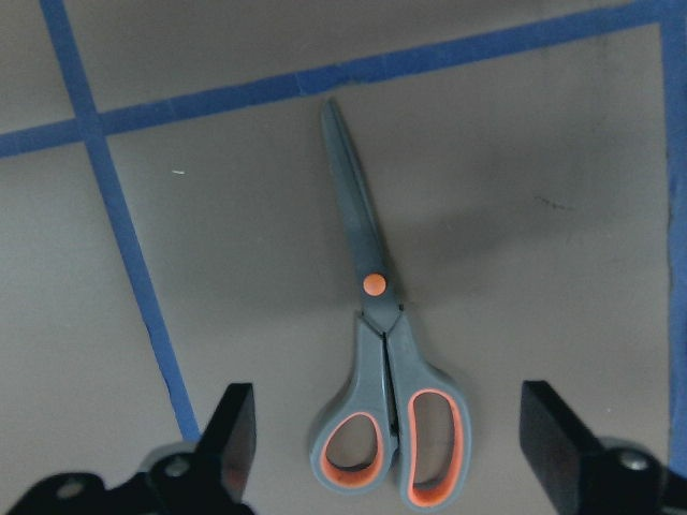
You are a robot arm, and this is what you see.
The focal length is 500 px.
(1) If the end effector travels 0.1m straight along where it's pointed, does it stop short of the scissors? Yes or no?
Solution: no
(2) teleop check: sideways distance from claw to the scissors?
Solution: Maybe 0.008m to the right.
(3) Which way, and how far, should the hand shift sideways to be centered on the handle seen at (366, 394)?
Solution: For the handle seen at (366, 394): 0.003m to the left.
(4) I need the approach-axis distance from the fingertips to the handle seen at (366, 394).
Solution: About 0.072m.
